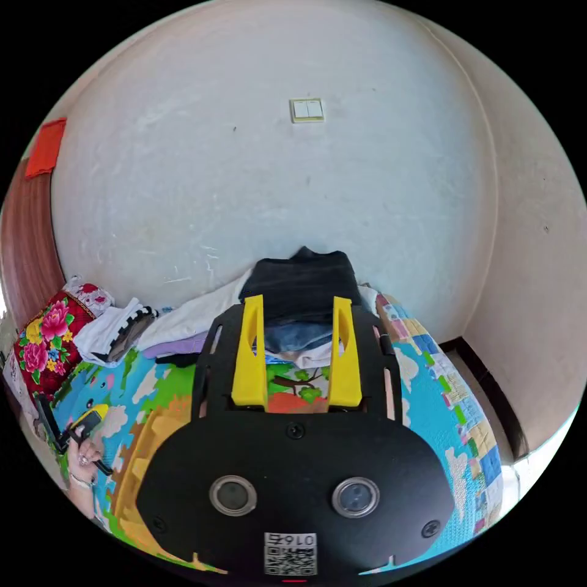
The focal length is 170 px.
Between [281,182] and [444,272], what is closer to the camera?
[281,182]

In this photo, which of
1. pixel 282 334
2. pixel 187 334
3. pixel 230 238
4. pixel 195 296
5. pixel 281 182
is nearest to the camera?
pixel 282 334

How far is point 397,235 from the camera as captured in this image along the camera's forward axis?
0.59m

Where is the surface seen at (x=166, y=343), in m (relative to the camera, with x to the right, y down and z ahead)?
(-0.396, 0.140, 0.426)

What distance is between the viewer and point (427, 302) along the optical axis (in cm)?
74.9

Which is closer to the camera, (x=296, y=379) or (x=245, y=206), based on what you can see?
(x=296, y=379)

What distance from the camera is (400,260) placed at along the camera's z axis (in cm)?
64.2

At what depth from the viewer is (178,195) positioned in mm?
510

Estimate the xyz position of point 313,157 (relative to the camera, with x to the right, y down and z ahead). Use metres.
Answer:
(0.059, -0.468, 0.461)

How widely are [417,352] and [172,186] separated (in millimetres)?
984

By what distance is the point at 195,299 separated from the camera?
23.75 inches

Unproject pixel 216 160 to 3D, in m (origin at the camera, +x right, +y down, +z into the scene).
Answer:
(-0.282, -0.486, 0.455)

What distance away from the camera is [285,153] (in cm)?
45.3

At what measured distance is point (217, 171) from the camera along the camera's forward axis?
0.48 metres

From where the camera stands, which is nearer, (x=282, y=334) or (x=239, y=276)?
(x=282, y=334)

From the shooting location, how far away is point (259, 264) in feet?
1.99

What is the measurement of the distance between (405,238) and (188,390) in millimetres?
904

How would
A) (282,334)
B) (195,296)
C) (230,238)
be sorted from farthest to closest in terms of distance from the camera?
(195,296), (230,238), (282,334)

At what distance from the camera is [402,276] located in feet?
2.22

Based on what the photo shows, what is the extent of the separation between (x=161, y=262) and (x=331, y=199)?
776 millimetres

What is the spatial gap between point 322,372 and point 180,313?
50.2 centimetres

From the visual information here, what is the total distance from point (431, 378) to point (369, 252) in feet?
1.63

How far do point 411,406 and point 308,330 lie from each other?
0.862ft
